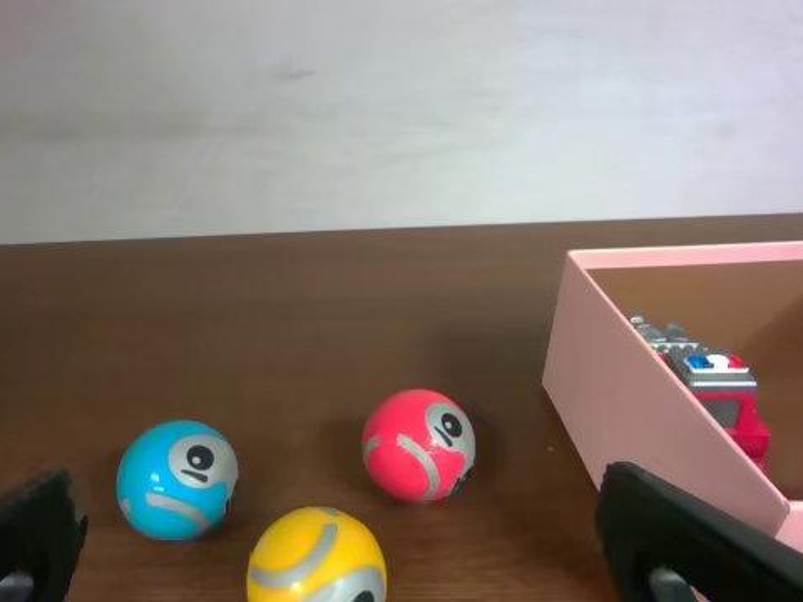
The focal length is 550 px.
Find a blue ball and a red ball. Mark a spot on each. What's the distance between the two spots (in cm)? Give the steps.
Blue ball: at (178, 475), depth ≈ 25.1 cm
Red ball: at (419, 443), depth ≈ 26.8 cm
Difference across the image ≈ 11.4 cm
Depth difference = 26.8 - 25.1 = 1.7 cm
Straight-line distance = √(difference across the image² + depth difference²) = √(11.4² + 1.7²) = 11.5 cm
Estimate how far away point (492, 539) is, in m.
0.279
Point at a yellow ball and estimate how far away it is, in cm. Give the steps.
Location: (315, 559)
Edge pixels: (251, 555), (382, 555)
Span in the image = 382 - 251 = 131 px
True span ≈ 5.3 cm
Depth = focal length × true span / span in the image = 550 × 5.3 / 131 = 22.3 cm
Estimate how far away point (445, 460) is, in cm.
26.7
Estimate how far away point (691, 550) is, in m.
0.071
